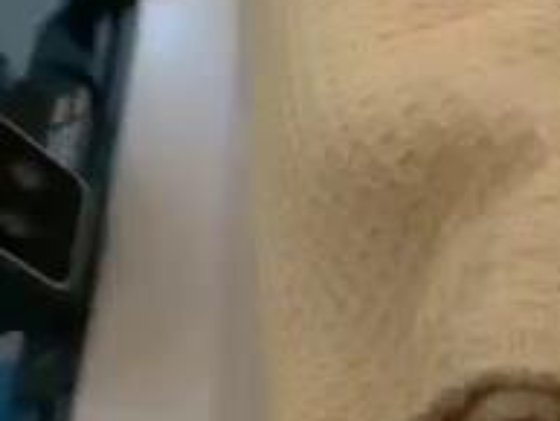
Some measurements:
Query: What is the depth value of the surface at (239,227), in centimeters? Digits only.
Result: 25.3
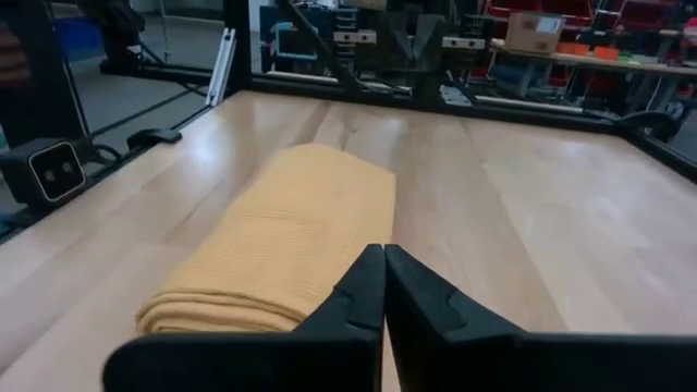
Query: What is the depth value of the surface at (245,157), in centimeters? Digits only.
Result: 42.5
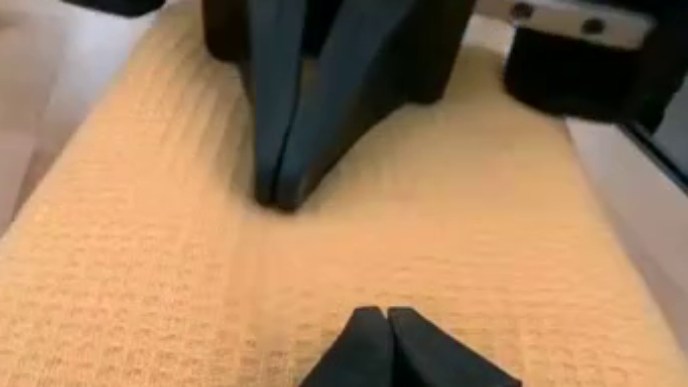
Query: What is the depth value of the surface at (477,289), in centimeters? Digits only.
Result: 13.0
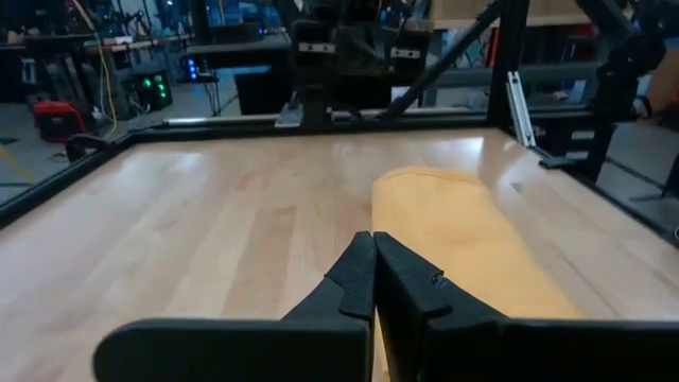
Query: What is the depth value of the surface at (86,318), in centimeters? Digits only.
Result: 29.7
